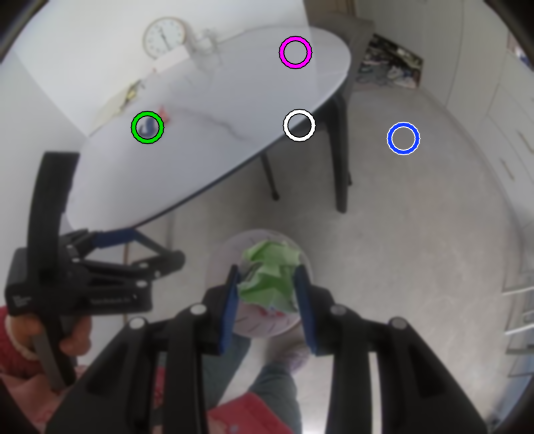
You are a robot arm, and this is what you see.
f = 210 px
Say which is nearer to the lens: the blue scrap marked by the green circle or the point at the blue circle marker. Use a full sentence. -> In this photo, of the blue scrap marked by the green circle and the point at the blue circle marker, the one closer to the camera is the blue scrap marked by the green circle.
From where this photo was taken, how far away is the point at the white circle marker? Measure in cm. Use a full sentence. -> The depth of the point at the white circle marker is 30.6 cm.
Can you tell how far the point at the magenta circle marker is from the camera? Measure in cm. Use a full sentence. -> The estimated depth of the point at the magenta circle marker from the camera is 44.4 cm.
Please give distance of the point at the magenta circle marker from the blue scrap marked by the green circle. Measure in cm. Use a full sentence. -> Taking depth into account, the point at the magenta circle marker and the blue scrap marked by the green circle are 45.2 cm apart.
